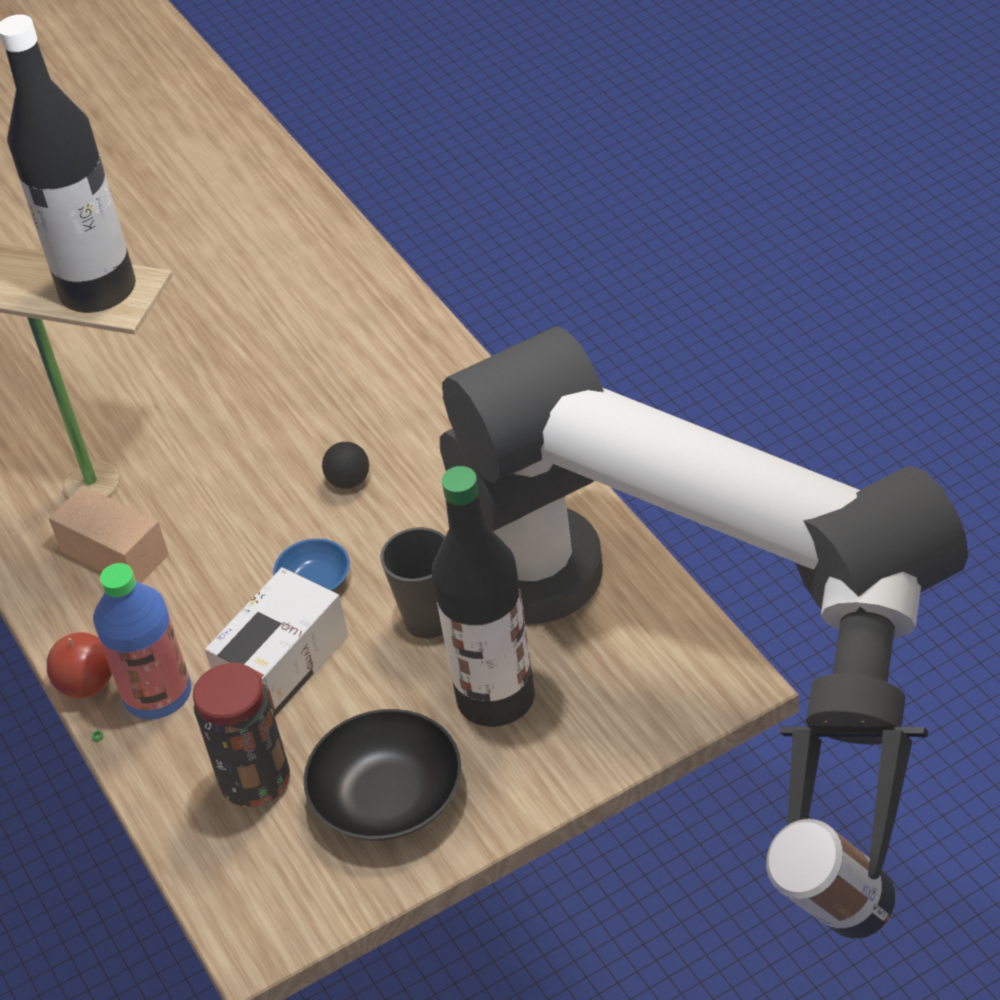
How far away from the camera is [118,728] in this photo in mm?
2117

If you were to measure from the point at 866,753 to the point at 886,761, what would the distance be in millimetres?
1055

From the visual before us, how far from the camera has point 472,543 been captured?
6.284 feet

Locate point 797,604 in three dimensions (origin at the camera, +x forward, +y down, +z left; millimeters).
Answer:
(3029, 144, -411)

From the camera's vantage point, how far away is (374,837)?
1.960 meters

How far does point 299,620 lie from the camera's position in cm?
210.5

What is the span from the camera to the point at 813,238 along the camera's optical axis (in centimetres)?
354.8

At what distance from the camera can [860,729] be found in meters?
1.843

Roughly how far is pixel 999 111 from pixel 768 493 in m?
2.030

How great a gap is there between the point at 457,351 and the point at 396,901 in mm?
713

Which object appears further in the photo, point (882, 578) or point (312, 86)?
point (312, 86)

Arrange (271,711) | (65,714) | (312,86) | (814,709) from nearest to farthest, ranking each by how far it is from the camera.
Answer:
(814,709) → (271,711) → (65,714) → (312,86)

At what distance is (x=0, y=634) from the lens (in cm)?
314.3

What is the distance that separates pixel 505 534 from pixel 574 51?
2048 mm

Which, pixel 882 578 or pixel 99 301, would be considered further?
pixel 99 301

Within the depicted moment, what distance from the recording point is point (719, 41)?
3.940 m

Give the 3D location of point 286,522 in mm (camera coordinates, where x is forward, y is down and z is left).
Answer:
(2282, 23, 222)
